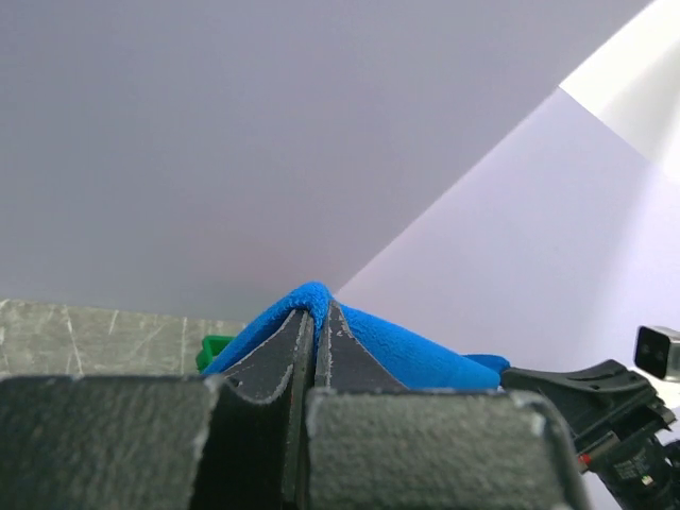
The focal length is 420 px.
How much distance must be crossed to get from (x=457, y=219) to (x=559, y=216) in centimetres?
21.2

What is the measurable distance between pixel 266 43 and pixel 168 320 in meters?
0.608

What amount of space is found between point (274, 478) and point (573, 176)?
2.939 ft

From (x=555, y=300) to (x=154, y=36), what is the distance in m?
0.775

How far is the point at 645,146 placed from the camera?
0.739 metres

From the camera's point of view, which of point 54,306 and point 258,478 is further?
point 54,306

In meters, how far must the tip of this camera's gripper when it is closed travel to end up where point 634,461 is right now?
0.357

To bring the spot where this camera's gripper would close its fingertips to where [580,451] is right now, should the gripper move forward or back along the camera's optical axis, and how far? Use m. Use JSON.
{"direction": "forward", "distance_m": 0.191}

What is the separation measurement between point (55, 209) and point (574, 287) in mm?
878

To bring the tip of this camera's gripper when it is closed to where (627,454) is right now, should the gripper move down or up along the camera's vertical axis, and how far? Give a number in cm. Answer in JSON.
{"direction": "down", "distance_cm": 14.6}

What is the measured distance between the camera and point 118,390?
0.033 metres

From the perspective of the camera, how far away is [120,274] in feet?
2.478

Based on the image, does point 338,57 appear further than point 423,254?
No

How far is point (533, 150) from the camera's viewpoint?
0.860m

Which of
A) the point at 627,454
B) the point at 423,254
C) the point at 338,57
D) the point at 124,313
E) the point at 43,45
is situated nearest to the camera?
the point at 627,454

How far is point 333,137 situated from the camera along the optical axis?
0.713m

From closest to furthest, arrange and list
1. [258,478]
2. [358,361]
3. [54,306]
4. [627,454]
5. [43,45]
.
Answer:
[258,478]
[358,361]
[627,454]
[43,45]
[54,306]

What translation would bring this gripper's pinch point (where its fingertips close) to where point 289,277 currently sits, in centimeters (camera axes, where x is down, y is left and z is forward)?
(3.0, 11.0, 83.9)

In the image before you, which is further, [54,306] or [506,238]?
[506,238]

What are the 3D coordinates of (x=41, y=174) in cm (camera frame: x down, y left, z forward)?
(-11.2, 40.0, 55.5)

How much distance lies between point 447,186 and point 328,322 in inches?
35.47

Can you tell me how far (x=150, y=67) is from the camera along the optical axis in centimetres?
51.0

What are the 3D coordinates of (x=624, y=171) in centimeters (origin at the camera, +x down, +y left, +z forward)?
(-15.7, -52.2, 75.1)

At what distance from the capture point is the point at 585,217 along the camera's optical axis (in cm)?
77.7

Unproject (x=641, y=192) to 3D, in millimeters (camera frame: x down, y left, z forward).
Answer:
(-115, -537, 730)

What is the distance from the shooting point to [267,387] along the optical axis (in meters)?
0.073

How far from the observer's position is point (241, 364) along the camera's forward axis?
0.086m
